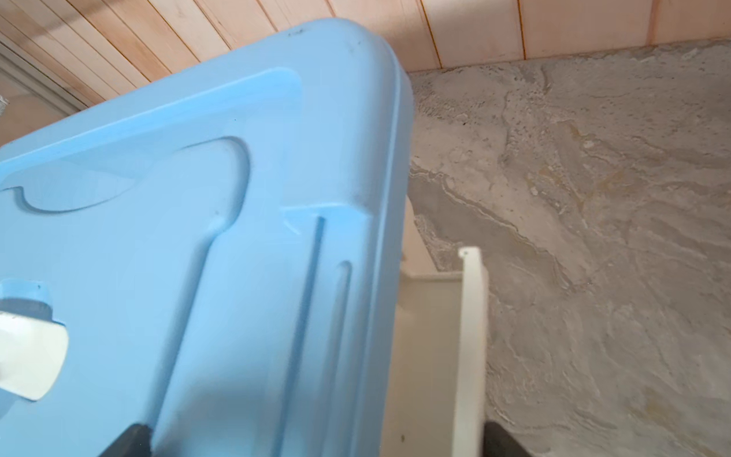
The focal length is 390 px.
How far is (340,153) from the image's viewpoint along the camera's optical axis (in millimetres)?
99

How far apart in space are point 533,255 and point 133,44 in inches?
20.04

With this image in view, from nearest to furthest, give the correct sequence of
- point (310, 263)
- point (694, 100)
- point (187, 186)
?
point (310, 263)
point (187, 186)
point (694, 100)

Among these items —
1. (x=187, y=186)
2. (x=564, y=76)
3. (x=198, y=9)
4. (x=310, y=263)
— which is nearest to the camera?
(x=310, y=263)

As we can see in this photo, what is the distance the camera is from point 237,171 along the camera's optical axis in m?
0.12

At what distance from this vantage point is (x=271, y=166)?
0.12m

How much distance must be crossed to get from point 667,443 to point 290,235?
20.2cm

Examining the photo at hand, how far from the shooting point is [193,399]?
0.09 metres

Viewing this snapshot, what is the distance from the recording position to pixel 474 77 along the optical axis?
0.32 m

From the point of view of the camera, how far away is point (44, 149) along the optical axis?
20.1cm

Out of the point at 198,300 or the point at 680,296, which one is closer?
the point at 198,300

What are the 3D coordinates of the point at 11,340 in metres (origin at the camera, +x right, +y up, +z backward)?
(-0.138, -0.041, -0.133)

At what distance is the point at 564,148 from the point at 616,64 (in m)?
0.06

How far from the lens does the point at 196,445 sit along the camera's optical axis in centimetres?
8.4

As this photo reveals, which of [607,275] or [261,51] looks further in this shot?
[607,275]

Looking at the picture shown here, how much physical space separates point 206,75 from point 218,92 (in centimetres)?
1.4

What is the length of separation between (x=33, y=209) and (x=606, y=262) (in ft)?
1.03

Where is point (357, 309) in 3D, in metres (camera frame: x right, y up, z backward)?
(-0.003, -0.017, -0.085)

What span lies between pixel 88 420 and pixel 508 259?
23.0 centimetres

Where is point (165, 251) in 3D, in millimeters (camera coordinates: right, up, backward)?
(-65, -7, -117)

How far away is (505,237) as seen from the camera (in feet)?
0.86

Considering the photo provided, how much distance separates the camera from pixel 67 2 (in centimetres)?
42.7

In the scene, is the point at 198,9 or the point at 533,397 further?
the point at 198,9
